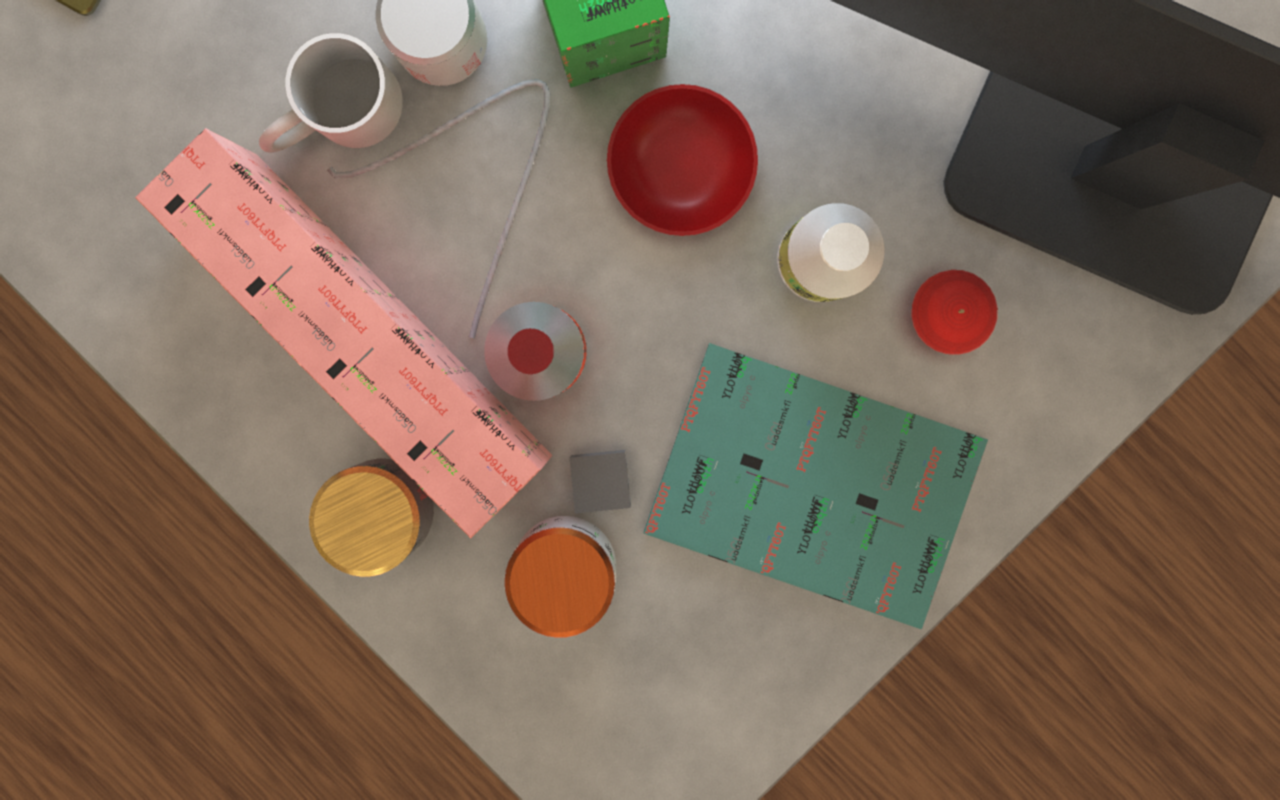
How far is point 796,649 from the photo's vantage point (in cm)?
156.3

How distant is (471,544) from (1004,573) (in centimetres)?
93.6

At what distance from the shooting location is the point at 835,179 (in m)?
1.55

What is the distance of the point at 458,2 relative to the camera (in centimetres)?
143.1

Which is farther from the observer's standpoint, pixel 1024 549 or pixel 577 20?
pixel 1024 549

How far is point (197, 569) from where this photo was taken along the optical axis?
2.34 m

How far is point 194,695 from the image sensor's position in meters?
2.34

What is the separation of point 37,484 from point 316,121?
955mm

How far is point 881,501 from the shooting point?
5.070 ft

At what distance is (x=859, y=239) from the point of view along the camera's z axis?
137.1 cm

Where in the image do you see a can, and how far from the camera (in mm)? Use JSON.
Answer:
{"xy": [433, 37], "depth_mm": 1431}

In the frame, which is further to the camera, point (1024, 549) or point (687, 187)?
point (1024, 549)

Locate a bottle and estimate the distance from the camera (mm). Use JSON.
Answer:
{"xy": [831, 253], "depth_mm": 1371}

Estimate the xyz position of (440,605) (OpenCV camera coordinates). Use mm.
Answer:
(-143, 148, 1562)

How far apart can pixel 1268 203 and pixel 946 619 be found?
0.89 meters

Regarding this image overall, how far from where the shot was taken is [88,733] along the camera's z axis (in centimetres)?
234.3

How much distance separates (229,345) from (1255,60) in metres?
0.77

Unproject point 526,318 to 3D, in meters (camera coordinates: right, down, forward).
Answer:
(-0.075, -0.054, 1.438)

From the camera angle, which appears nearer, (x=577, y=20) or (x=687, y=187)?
(x=577, y=20)
